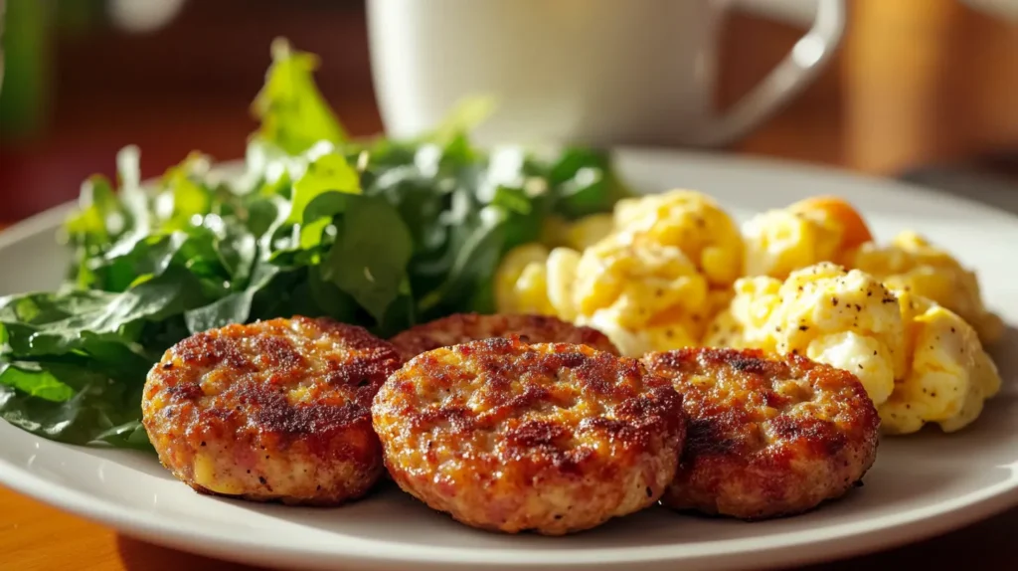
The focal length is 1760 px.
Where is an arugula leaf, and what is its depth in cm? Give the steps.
Pixel: (370, 255)
Opposite edges: (372, 196), (372, 315)
Apparent size = 315 - 196 = 119 px
Real size: about 3.1 cm
Depth = focal length * real size / apparent size = 1760 * 3.1 / 119 = 45.8 cm
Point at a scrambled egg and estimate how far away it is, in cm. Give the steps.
Pixel: (866, 342)
Opposite edges: (736, 291), (997, 391)
Apparent size = sqrt((997 - 736)^2 + (391 - 291)^2) = 280 px
Real size: about 6.4 cm
Depth = focal length * real size / apparent size = 1760 * 6.4 / 280 = 40.2 cm
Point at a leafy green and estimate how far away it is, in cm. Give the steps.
Pixel: (294, 102)
Opposite edges: (276, 40), (306, 148)
Apparent size = sqrt((306 - 276)^2 + (148 - 40)^2) = 112 px
Real size: about 3.7 cm
Depth = focal length * real size / apparent size = 1760 * 3.7 / 112 = 58.1 cm
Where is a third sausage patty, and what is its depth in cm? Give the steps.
Pixel: (766, 432)
Opposite edges: (646, 366), (875, 448)
Apparent size = sqrt((875 - 646)^2 + (448 - 366)^2) = 243 px
Real size: about 5.0 cm
Depth = focal length * real size / apparent size = 1760 * 5.0 / 243 = 36.2 cm
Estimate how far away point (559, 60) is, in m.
0.626
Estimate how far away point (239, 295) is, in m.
0.440
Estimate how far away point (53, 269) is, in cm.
49.2
